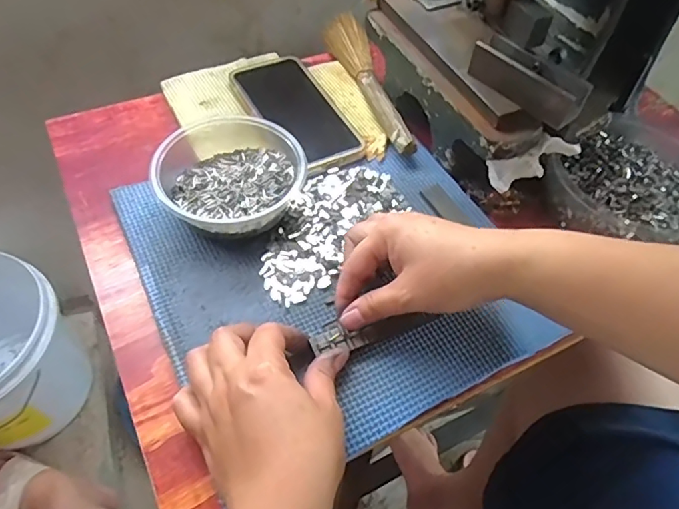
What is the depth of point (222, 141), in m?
0.394
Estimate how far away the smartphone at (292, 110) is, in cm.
49.3
